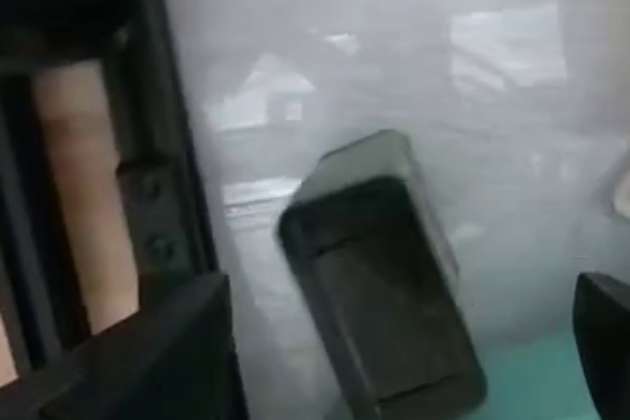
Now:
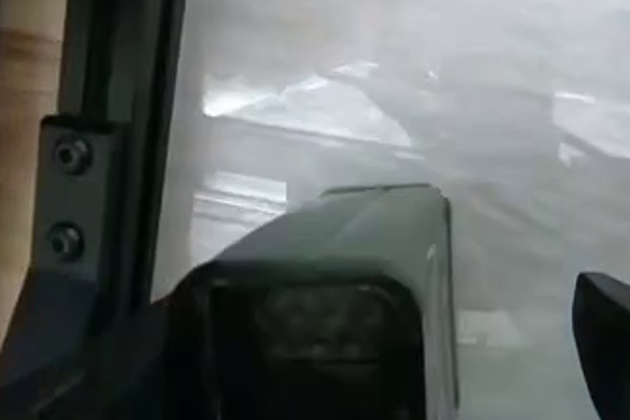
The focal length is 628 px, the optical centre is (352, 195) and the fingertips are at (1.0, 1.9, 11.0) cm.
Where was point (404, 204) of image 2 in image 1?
[377, 144]
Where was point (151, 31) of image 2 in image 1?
[167, 83]
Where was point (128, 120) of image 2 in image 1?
[174, 151]
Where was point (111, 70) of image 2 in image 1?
[149, 119]
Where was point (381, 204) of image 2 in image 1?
[362, 149]
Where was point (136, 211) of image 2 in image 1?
[195, 211]
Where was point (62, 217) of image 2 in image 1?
[152, 232]
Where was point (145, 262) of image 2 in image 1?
[211, 249]
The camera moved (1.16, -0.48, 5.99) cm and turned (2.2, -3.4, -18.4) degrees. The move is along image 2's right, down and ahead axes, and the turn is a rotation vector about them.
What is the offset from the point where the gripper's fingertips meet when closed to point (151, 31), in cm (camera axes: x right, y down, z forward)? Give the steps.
Match in image 1: (167, 83)
Lens distortion: small
Corrected for the turn = (167, 83) rotated by (-2.2, 3.4, 18.4) degrees = (247, 63)
Disparity in x = 247 − 151 = 96 px
Pixels from centre = 247 − 352 = -105 px
Depth = (focal length × move right − pixels from centre × move ahead) / disparity = (628 × 1.16 − (-105) × 5.99) / 96 = (728.48 − (-628.95)) / 96 = 1357.43 / 96 = 14.1 cm
Right of the camera = (x − centre x) × depth / focal length = (151 − 352) × 14.1 / 628 = -4.5 cm
Down from the camera = (y − centre y) × depth / focal length = (31 − 195) × 14.1 / 628 = -3.7 cm
Offset = (right, down, depth) − fingertips = (-4.5, -3.7, 14.1) − (1.0, 1.9, 11.0) = (-5.5, -5.6, 3.1) cm
Between the fingers? no
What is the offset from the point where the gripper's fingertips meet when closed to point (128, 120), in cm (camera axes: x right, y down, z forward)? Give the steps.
Match in image 1: (174, 151)
Lens distortion: small
Corrected for the turn = (174, 151) rotated by (-2.2, 3.4, 18.4) degrees = (232, 128)
Disparity in x = 232 − 128 = 104 px
Pixels from centre = 232 − 352 = -120 px
Depth = (focal length × move right − pixels from centre × move ahead) / disparity = (628 × 1.16 − (-120) × 5.99) / 104 = (728.48 − (-718.8)) / 104 = 1447.28 / 104 = 13.9 cm
Right of the camera = (x − centre x) × depth / focal length = (128 − 352) × 13.9 / 628 = -5.0 cm
Down from the camera = (y − centre y) × depth / focal length = (120 − 195) × 13.9 / 628 = -1.7 cm
Offset = (right, down, depth) − fingertips = (-5.0, -1.7, 13.9) − (1.0, 1.9, 11.0) = (-6.0, -3.6, 2.9) cm
Between the fingers? no
